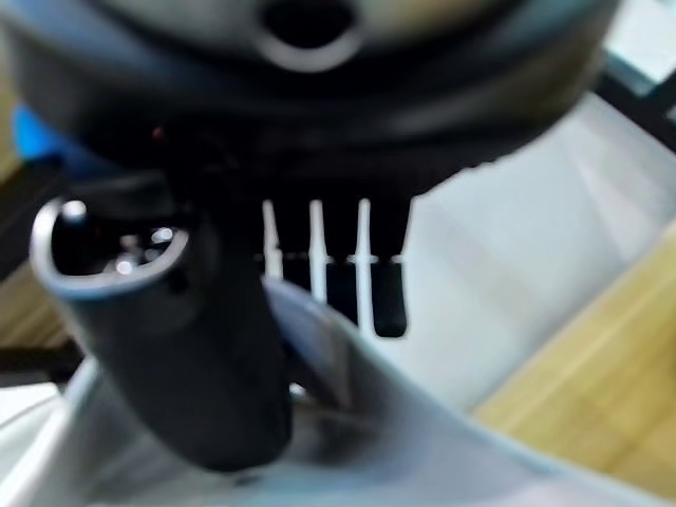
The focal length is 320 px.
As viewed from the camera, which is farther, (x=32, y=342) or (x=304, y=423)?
(x=32, y=342)

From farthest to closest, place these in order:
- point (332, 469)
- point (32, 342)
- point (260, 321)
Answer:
point (32, 342) → point (332, 469) → point (260, 321)

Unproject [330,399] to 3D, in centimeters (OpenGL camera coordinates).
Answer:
(-0.3, -4.7, -10.9)

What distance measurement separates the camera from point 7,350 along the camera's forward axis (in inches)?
9.22

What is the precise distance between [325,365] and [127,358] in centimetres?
6.1

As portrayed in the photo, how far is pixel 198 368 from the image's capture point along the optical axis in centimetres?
6.5

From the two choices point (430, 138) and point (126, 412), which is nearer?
point (430, 138)

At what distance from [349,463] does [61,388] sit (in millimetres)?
296

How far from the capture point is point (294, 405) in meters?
0.105

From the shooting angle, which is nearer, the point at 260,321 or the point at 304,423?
the point at 260,321

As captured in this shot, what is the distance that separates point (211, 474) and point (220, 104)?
9.2cm

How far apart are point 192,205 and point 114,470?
81 millimetres

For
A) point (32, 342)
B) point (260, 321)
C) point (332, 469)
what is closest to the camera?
point (260, 321)

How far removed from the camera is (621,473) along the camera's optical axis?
0.576 feet

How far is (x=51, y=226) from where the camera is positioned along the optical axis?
0.056 m

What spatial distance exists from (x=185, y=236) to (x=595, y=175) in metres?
0.304

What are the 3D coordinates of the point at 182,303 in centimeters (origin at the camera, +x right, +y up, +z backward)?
(-2.8, -0.7, -5.7)

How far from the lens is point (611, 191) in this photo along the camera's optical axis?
24.2 cm

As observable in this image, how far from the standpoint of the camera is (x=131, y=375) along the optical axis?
63 millimetres

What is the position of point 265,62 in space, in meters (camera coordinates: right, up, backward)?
(-0.010, 0.027, -0.044)

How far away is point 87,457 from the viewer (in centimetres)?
8.2

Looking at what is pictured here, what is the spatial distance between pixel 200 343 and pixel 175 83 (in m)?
0.045

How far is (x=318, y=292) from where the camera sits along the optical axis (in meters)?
0.143
